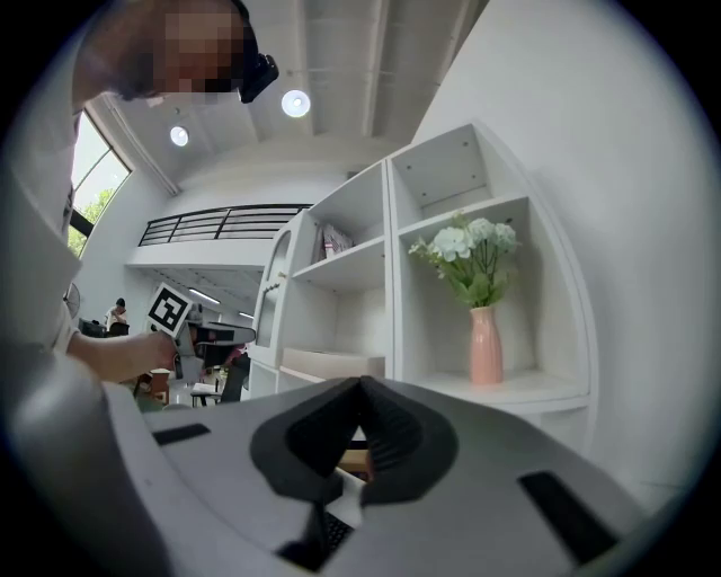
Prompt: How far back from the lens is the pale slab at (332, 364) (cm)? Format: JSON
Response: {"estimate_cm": 35}

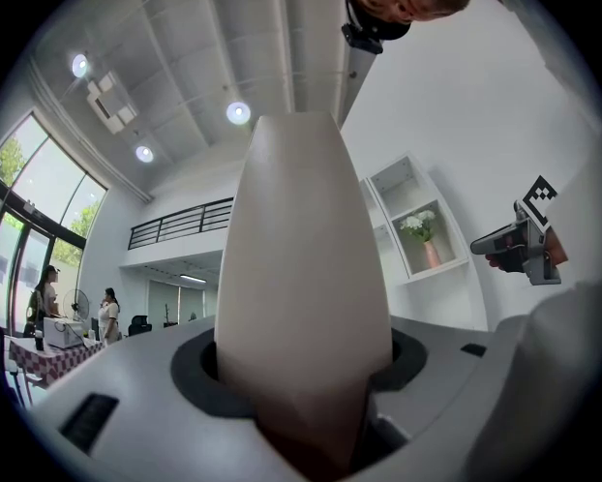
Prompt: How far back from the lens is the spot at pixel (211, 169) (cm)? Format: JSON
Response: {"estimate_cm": 349}

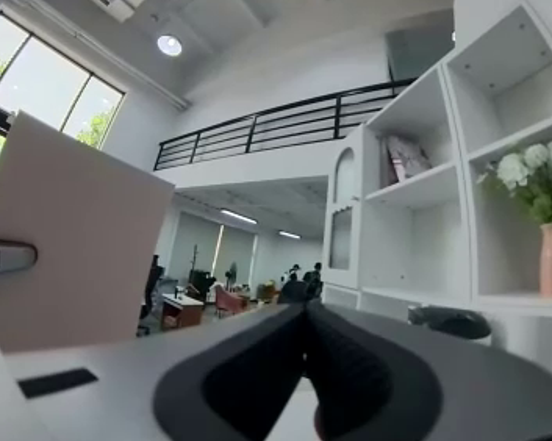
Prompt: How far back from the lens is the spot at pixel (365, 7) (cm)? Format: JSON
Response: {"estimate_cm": 279}

